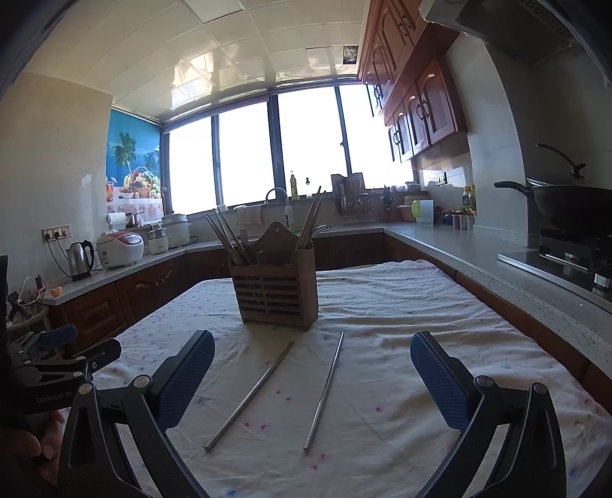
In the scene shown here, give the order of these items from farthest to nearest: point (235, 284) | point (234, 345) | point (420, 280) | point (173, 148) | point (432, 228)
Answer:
point (173, 148)
point (432, 228)
point (420, 280)
point (235, 284)
point (234, 345)

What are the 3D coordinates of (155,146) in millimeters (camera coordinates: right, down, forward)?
(-1725, -1295, 1965)

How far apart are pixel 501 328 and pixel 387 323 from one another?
198 mm

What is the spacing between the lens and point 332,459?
146 mm

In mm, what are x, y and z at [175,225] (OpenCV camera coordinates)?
(-1190, -335, 1814)

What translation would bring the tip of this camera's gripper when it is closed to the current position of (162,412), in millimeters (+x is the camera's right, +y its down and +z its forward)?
(-51, 14, -73)

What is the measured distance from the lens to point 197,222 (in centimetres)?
213.3

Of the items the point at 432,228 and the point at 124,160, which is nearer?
the point at 432,228

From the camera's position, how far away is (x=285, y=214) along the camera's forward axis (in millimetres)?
1885

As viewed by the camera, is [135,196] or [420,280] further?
[135,196]

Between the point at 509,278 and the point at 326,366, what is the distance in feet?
1.217

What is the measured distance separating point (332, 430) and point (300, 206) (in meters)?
1.907

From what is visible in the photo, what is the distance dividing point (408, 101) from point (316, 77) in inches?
46.53

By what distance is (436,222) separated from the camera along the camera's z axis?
1426 millimetres

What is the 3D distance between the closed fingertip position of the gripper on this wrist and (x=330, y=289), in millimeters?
451

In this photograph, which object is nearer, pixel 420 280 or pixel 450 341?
pixel 450 341

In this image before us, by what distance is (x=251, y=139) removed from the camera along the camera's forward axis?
2.089 metres

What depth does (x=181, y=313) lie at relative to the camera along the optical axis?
501 mm

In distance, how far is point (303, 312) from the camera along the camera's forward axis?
38.5 centimetres

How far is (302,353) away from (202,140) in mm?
2585

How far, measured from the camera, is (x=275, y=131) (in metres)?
2.035

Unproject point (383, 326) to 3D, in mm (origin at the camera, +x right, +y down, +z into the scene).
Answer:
(118, 103, 364)

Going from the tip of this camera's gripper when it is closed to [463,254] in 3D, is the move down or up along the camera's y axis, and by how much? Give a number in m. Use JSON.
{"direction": "up", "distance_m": 0.060}

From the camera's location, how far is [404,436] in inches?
6.15

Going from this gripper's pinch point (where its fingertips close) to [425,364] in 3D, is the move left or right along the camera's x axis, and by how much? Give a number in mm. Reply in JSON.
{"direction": "right", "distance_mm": 49}

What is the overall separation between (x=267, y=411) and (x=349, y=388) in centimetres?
9.5

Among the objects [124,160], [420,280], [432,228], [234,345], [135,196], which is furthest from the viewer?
[135,196]
